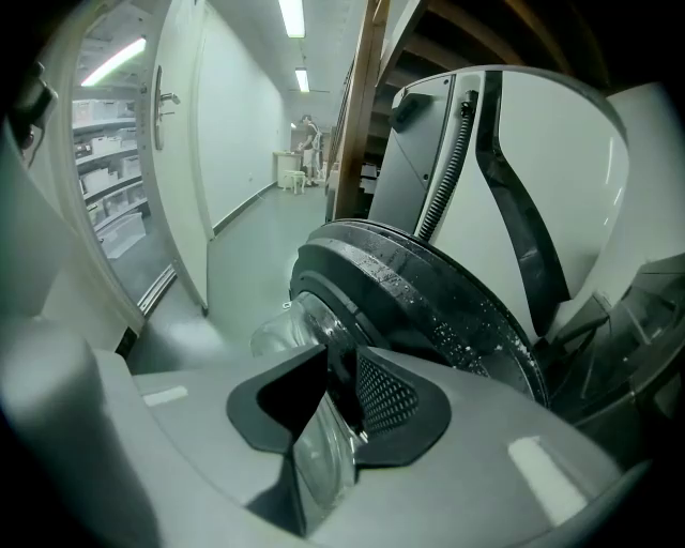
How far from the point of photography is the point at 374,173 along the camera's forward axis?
1313 mm

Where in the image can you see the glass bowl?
(282,329)

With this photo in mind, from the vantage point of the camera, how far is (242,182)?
177.7 centimetres

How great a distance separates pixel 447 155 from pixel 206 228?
1.717 meters

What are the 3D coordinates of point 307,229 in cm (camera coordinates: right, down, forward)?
(-39.6, -39.9, 167.9)

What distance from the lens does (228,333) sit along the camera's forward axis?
2.224 feet

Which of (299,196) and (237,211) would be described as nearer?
(237,211)

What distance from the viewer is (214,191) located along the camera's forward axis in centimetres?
121.7

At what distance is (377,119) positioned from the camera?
1.023 m

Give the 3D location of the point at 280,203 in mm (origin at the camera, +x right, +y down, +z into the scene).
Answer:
(-971, -959, 2274)

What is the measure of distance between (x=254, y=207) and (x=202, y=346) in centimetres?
201.0

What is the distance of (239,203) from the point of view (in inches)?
70.30

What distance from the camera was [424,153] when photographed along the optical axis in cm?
32.1

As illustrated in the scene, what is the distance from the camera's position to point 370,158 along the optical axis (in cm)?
136.3

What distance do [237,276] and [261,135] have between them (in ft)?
8.301

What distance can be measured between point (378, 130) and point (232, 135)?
5.158 ft

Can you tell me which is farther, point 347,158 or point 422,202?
point 347,158

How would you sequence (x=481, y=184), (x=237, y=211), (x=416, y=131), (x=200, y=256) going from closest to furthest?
(x=481, y=184) < (x=416, y=131) < (x=200, y=256) < (x=237, y=211)
